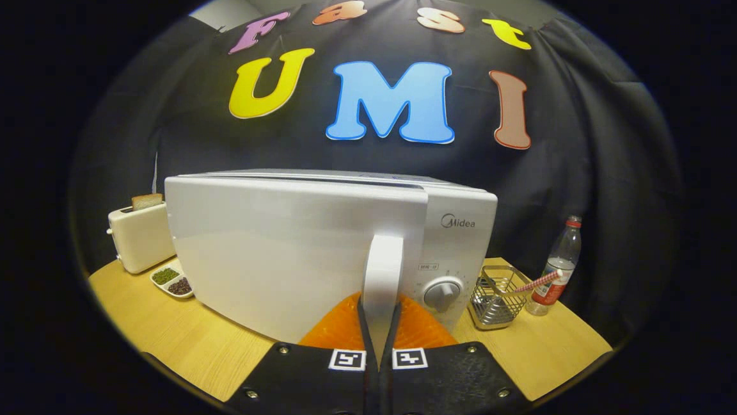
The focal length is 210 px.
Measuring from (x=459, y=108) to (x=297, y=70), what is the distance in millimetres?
503

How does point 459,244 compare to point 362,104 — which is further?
point 362,104

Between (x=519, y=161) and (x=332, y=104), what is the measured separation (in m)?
0.548

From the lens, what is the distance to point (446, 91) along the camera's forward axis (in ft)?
1.501

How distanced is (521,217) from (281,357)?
631mm

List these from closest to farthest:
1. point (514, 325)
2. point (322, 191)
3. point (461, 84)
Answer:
1. point (322, 191)
2. point (514, 325)
3. point (461, 84)

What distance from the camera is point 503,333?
21.3cm

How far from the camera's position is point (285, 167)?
0.541 m

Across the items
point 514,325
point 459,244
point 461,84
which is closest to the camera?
point 459,244

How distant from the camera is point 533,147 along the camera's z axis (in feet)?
1.464

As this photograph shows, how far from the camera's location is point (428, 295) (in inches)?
6.50

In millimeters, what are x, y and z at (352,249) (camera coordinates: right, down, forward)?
(-11, 32, 137)

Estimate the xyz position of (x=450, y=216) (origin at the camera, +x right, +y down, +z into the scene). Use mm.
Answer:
(64, 8, 155)

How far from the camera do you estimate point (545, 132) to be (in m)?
0.427

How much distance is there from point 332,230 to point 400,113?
47.1 centimetres

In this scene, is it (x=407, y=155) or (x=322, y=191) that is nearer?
(x=322, y=191)

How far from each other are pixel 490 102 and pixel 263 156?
2.208 feet

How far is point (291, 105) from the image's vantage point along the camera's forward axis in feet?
1.677

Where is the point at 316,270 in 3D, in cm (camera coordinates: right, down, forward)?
(-3.9, 5.3, 14.4)

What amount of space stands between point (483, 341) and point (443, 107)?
0.588 m

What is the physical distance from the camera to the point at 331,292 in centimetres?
14.6

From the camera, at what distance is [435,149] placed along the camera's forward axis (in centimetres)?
49.0

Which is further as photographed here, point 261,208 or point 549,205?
point 549,205
